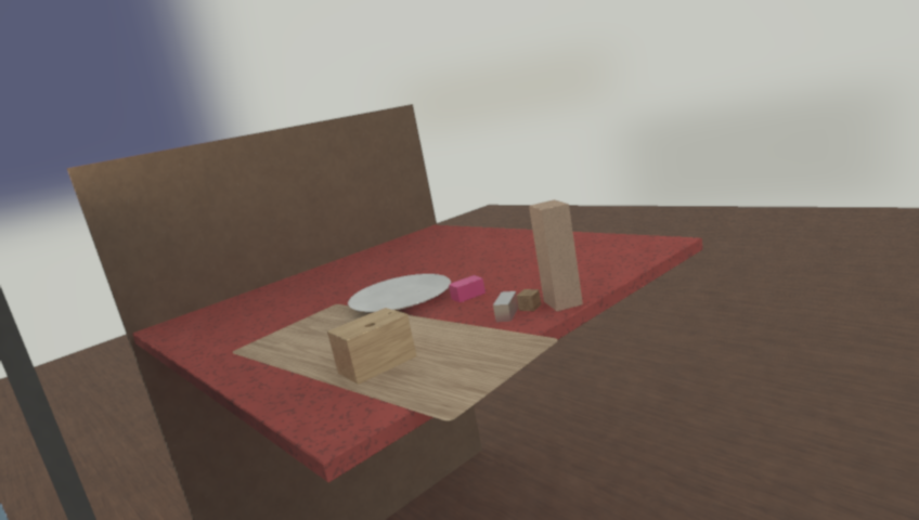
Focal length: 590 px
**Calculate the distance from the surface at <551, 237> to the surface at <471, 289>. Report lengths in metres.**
0.25m

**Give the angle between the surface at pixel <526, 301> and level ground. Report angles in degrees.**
88 deg

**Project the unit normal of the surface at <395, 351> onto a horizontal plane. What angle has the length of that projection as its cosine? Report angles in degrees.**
0 deg

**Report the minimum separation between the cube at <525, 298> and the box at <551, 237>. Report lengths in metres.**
0.01m

